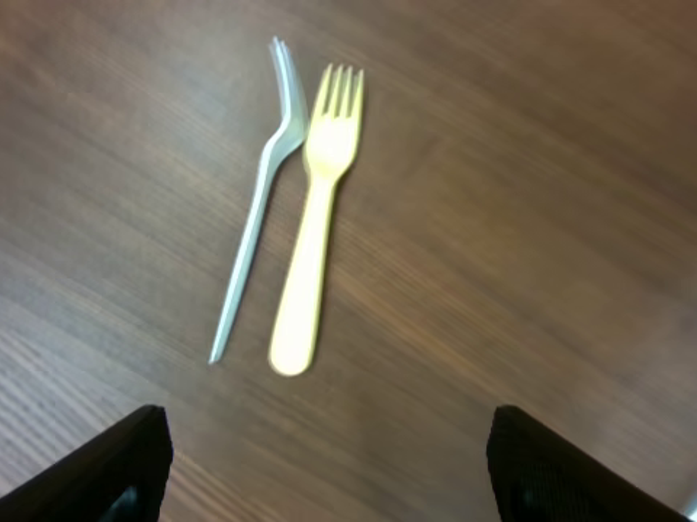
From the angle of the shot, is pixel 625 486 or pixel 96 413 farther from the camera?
pixel 96 413

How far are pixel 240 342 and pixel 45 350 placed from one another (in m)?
0.108

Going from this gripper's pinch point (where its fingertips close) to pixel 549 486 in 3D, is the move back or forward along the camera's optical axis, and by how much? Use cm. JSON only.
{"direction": "back", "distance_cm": 2.4}

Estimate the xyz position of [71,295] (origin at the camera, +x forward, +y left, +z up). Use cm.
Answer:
(25.2, 15.2, -1.9)

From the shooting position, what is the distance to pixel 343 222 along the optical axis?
0.828 feet

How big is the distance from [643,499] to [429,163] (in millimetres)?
208

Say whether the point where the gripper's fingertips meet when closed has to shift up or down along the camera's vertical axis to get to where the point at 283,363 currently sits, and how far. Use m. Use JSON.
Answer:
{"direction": "down", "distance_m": 0.021}

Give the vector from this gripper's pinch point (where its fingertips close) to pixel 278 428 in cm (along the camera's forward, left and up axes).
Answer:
(16.2, 3.5, -5.8)

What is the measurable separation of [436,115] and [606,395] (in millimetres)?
177

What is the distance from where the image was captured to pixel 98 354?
25.4 centimetres

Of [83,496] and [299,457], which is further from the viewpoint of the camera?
[299,457]

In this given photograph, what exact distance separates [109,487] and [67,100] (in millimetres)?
244

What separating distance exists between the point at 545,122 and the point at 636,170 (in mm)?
55

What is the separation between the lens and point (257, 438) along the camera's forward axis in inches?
10.12

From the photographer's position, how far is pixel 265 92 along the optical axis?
9.79 inches

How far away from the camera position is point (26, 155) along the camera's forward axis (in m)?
0.248

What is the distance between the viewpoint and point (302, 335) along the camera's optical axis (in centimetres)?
25.0

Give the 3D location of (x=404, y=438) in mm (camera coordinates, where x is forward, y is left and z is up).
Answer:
(258, -30, -97)

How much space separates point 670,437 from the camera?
26.0 cm

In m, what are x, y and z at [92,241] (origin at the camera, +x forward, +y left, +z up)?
(0.251, 0.139, 0.011)

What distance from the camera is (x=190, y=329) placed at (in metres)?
0.254

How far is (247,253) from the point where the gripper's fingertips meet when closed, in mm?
168

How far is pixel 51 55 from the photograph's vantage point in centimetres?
24.6

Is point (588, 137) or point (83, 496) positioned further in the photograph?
point (588, 137)
